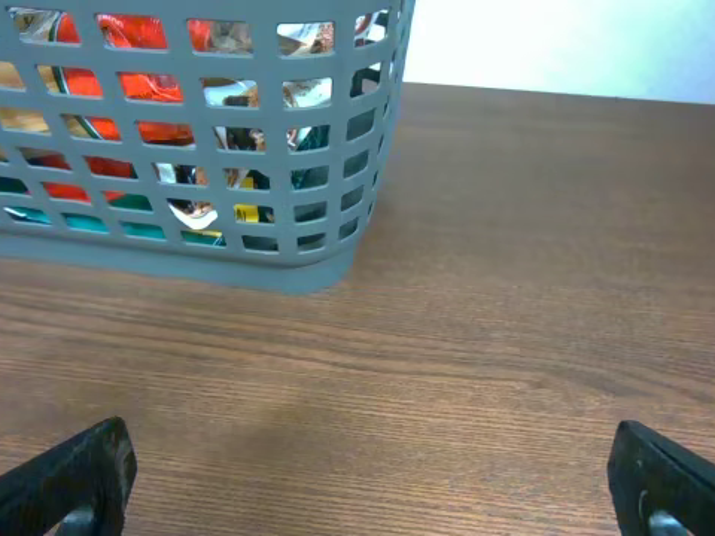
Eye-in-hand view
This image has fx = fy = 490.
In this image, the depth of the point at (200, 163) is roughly 23.5 cm.
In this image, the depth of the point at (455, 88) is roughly 57.2 cm.
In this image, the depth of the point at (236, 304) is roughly 31.4 cm.
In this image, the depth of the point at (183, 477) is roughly 23.2 cm.
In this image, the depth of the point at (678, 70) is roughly 54.0 cm.
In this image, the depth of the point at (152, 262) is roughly 32.3 cm.
